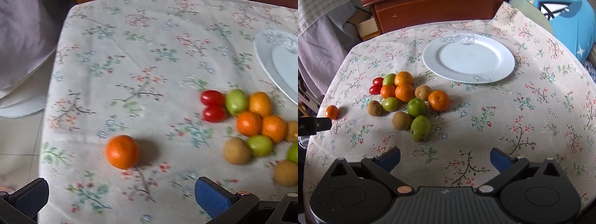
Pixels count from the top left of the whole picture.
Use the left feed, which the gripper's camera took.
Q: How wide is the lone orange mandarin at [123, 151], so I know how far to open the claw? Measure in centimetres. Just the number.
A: 3.3
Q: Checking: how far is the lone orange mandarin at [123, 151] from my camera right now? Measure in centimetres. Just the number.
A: 19.9
